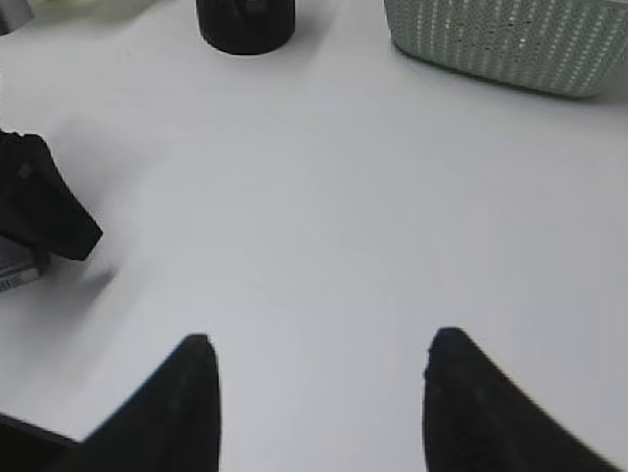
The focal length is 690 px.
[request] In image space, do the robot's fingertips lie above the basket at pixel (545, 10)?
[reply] no
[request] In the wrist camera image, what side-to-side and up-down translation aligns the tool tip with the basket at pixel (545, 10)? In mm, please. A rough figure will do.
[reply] 149mm right; 23mm up
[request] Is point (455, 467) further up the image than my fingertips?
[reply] no
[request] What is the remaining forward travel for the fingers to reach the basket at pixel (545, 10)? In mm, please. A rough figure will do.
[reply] 368mm
